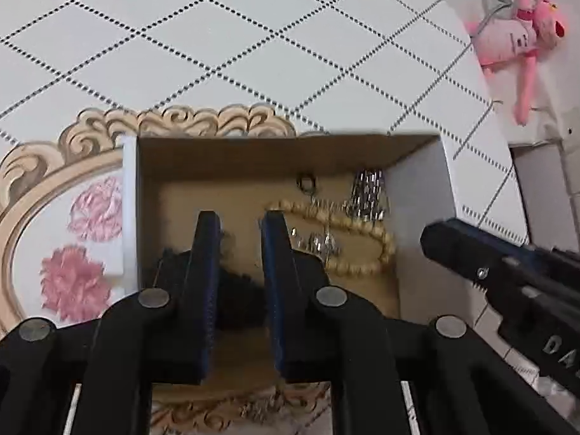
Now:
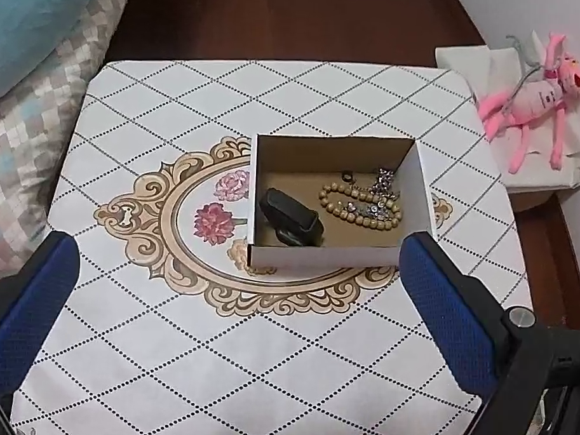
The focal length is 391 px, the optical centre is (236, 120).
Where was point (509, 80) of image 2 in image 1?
[468, 11]
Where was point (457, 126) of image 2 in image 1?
[460, 87]
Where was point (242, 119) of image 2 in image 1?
[117, 72]
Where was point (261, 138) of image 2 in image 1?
[145, 136]
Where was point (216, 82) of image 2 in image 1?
[75, 5]
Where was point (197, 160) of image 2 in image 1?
[37, 160]
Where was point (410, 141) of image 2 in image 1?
[431, 137]
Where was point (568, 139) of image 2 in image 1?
[535, 91]
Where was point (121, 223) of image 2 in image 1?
out of view
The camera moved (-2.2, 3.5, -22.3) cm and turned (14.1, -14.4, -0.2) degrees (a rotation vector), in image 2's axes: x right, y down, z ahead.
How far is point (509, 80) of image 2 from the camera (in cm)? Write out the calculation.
In image 1: (468, 11)
Lens distortion: too large to triangulate
Estimated depth: about 84.1 cm
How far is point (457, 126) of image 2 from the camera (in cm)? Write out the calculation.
In image 1: (460, 87)
Lens distortion: too large to triangulate
Estimated depth: about 48.5 cm
